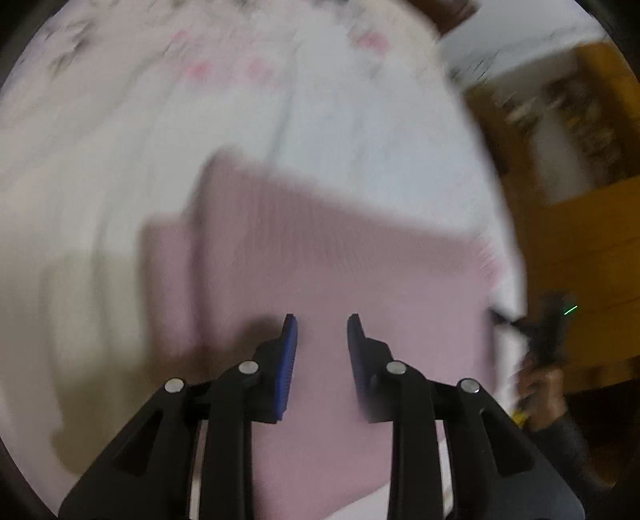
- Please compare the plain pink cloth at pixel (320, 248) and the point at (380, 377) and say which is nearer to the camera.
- the point at (380, 377)
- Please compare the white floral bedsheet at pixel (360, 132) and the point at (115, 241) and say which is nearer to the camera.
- the point at (115, 241)
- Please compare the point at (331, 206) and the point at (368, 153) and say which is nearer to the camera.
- the point at (331, 206)
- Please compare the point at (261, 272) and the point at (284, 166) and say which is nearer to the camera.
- the point at (261, 272)
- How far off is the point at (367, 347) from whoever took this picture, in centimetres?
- 9.5 centimetres
